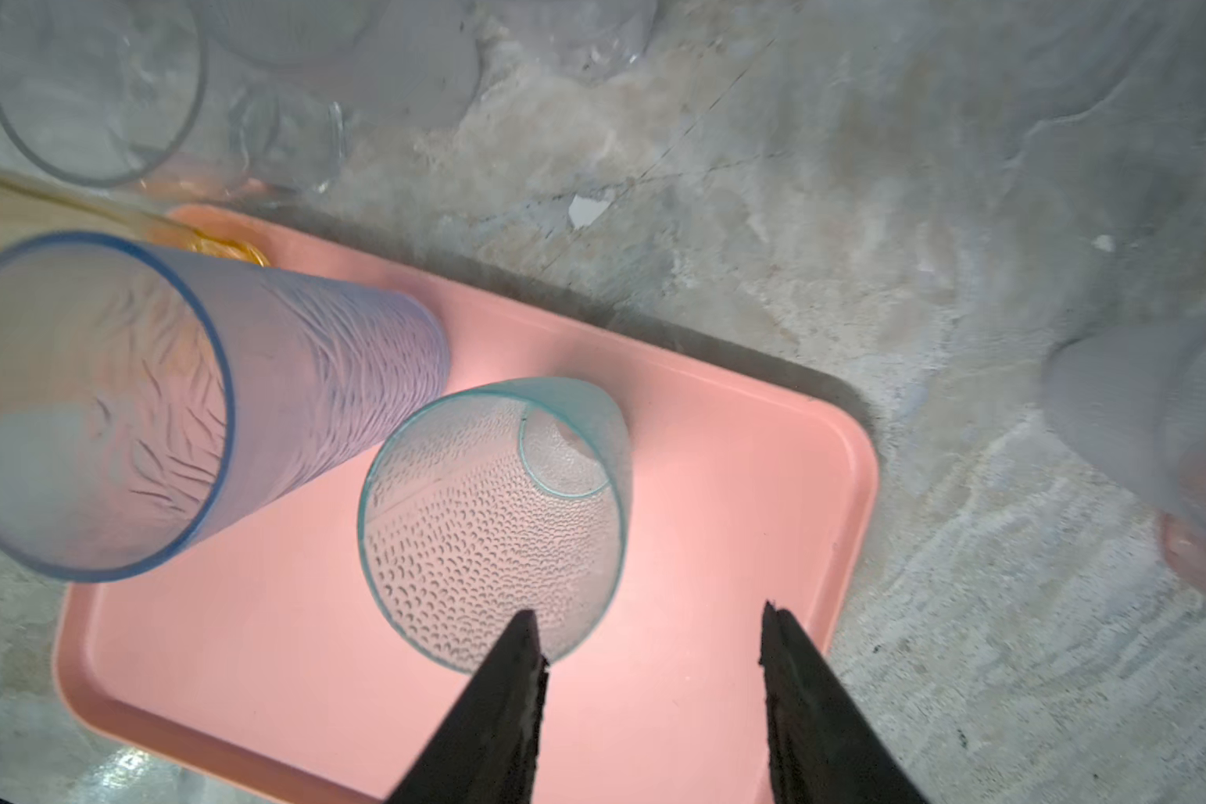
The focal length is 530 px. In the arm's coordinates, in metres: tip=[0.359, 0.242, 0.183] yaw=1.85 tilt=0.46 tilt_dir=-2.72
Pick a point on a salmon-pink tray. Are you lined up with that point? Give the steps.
Salmon-pink tray: pixel (234, 659)
Spot straight below the gripper: (666, 447)
Error right in the image ≈ -0.230 m
Error up in the image ≈ -0.111 m
Image right, in the arm's axes = (cos(yaw), sin(yaw)) = (cos(1.85), sin(1.85)) = (-0.276, 0.961)
Image up, in the arm's axes = (-sin(yaw), cos(yaw)) = (-0.961, -0.276)
Move = error right · image right + error up · image up = -0.230 · (-0.276, 0.961) + (-0.111) · (-0.961, -0.276) = (0.170, -0.190) m
Goal = tip + move = (0.359, 0.242) + (0.170, -0.190) = (0.529, 0.052) m
Distance to move = √(0.170² + (-0.190)²) = 0.255 m
Lined up (within 0.02 m)? 0.255 ≥ 0.02, so no
